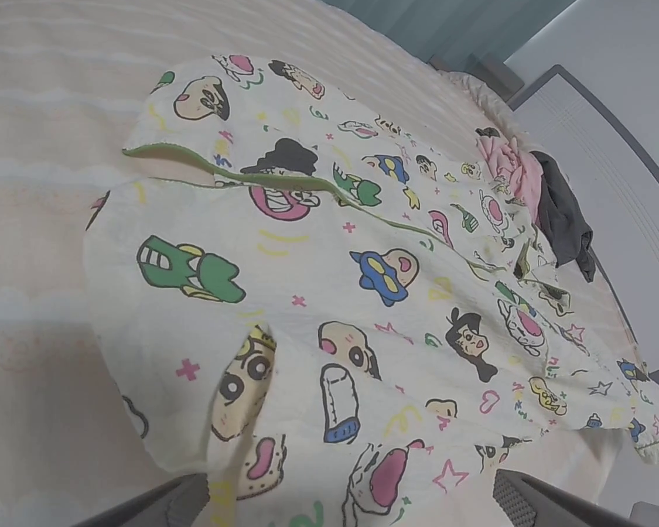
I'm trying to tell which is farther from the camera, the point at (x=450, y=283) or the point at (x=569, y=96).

The point at (x=569, y=96).

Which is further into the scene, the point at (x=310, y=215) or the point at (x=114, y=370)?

The point at (x=310, y=215).

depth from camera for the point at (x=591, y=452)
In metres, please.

0.228 metres.

